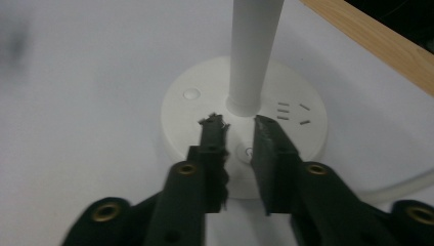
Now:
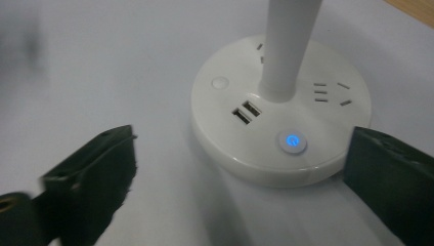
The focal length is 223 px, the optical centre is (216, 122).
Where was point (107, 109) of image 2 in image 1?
[82, 111]
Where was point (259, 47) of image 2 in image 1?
[233, 66]
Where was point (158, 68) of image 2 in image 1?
[138, 77]
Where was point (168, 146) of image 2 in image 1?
[136, 151]
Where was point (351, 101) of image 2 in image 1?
[310, 122]
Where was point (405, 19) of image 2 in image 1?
[370, 57]
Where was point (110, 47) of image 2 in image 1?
[95, 54]
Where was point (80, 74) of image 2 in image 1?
[61, 75]
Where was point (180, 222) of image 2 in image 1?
hidden
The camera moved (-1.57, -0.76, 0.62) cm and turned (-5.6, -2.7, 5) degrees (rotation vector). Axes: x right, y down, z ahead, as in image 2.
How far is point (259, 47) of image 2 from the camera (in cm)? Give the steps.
Match in image 1: (233, 66)
Lens distortion: small
With the camera's turn undone = (233, 66) rotated by (5.6, 2.7, -5) degrees = (238, 40)
Shift in x = 238 − 259 = -21 px
Pixels from centre = 238 − 216 = 22 px
Depth = (focal length × move right − pixels from centre × move ahead) ÷ shift = (223 × (-1.57) − 22 × 0.62) ÷ (-21) = (-350.11 − 13.64) ÷ (-21) = -363.75 ÷ (-21) = 17.3 cm
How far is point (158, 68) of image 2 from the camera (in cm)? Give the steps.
Match in image 1: (138, 77)
Lens distortion: small
With the camera's turn undone = (138, 77) rotated by (5.6, 2.7, -5) degrees = (143, 61)
Shift in x = 143 − 158 = -15 px
Pixels from centre = 143 − 216 = -73 px
Depth = (focal length × move right − pixels from centre × move ahead) ÷ shift = (223 × (-1.57) − (-73) × 0.62) ÷ (-15) = (-350.11 − (-45.26)) ÷ (-15) = -304.85 ÷ (-15) = 20.3 cm
